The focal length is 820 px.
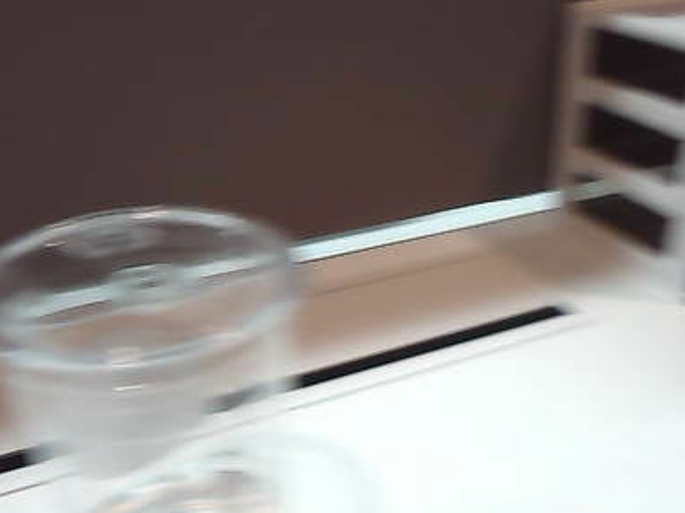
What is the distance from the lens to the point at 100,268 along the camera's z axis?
0.811ft

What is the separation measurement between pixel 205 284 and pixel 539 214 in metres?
0.442

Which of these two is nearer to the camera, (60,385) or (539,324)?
(60,385)

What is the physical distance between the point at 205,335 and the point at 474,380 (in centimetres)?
24.7

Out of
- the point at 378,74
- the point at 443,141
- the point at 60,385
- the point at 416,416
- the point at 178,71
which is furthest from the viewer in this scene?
the point at 443,141

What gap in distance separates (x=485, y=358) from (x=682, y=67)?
8.19 inches

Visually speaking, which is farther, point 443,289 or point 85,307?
point 443,289

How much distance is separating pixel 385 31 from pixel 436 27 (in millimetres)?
36

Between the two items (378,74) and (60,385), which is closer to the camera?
(60,385)

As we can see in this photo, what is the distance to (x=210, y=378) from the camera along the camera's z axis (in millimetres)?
216

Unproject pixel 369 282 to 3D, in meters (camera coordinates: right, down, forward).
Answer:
(0.018, 0.017, 0.539)

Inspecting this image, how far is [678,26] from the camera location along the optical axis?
1.646ft

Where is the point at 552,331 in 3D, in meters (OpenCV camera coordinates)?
(0.125, 0.044, 0.480)

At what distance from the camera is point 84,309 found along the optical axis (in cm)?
22.8

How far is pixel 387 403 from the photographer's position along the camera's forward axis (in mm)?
418

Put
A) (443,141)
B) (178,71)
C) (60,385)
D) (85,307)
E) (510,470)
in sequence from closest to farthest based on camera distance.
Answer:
1. (60,385)
2. (85,307)
3. (510,470)
4. (178,71)
5. (443,141)

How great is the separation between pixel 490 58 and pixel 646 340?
0.702 feet

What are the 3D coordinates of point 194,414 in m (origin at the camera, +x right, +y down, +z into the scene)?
(-0.040, 0.043, 0.221)

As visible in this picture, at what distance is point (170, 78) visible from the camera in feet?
1.552

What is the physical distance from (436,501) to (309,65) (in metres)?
0.275

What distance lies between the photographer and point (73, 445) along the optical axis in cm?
22.5

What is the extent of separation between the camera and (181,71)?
1.555ft

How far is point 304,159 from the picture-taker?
1.739 feet
